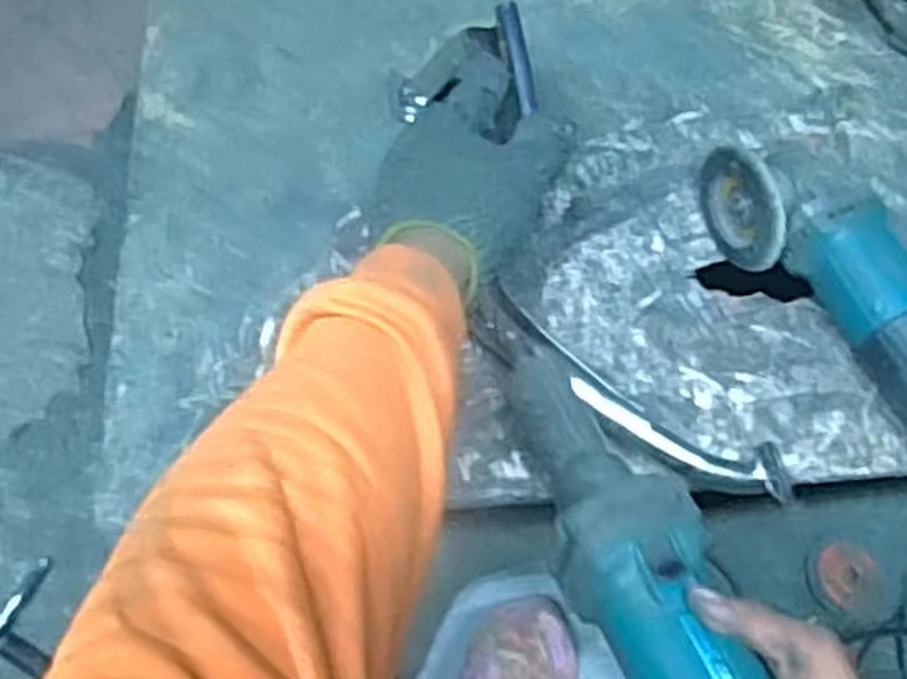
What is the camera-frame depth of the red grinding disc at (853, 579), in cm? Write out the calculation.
Edge pixels: (849, 544), (849, 614)
Real span across the line of sight ≈ 6.8 cm
Span in the image = 614 − 544 = 70 px
Focal length ≈ 1010 px
Depth = focal length × real span / span in the image = 1010 × 6.8 / 70 = 98.1 cm
